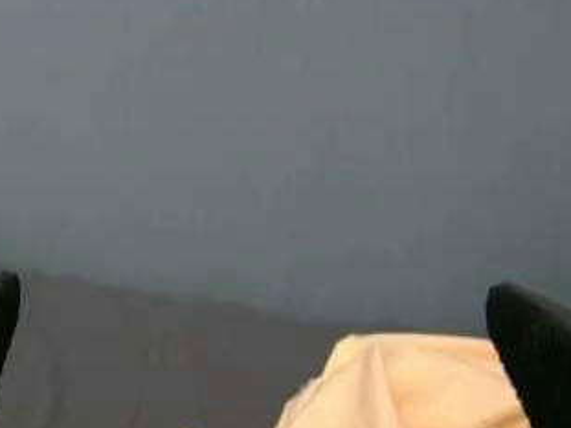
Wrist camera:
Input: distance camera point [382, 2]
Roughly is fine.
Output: 62 cm
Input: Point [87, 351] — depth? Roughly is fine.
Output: 54 cm
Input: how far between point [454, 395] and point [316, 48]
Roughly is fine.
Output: 32 cm
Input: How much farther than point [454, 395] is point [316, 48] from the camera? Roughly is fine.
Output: 23 cm
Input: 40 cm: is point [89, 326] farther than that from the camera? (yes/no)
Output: yes
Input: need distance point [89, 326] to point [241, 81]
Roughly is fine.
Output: 24 cm
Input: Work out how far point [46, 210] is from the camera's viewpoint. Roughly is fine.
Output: 64 cm
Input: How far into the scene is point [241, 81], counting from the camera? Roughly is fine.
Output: 62 cm
